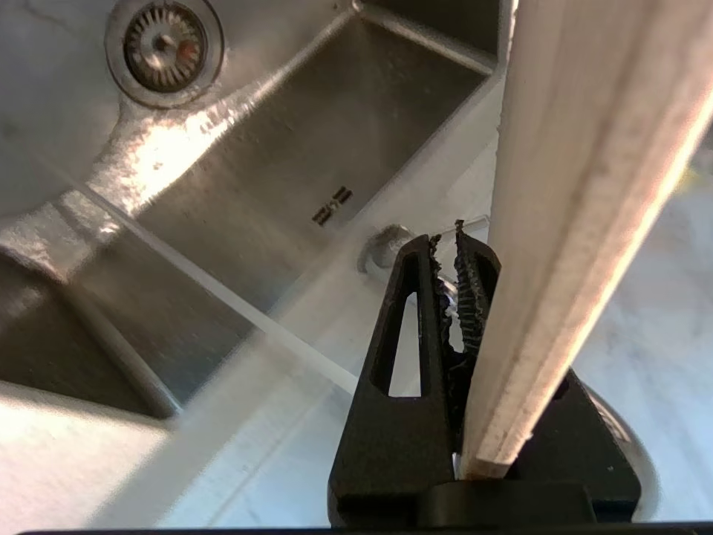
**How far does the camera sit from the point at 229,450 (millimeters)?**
510

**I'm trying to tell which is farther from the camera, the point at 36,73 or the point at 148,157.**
point at 148,157

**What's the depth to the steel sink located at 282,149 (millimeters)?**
534

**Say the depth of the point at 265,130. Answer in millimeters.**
544

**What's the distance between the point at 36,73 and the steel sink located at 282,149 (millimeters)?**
221

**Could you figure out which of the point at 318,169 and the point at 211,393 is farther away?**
point at 318,169

